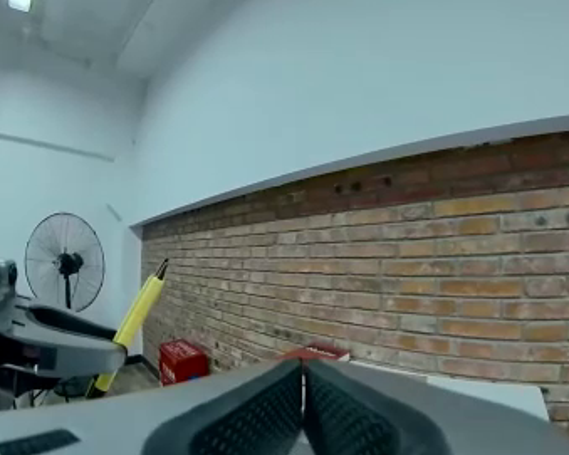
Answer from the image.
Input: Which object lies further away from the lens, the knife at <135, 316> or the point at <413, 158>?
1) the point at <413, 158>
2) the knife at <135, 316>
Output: 1
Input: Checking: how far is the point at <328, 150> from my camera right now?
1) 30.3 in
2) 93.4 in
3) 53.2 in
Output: 1
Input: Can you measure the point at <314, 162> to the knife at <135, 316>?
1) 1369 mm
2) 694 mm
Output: 2
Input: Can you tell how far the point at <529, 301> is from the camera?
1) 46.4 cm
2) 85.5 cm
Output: 1
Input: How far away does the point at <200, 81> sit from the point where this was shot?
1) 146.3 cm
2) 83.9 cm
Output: 1
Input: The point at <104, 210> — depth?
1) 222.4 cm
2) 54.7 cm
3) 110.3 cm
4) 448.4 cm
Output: 1
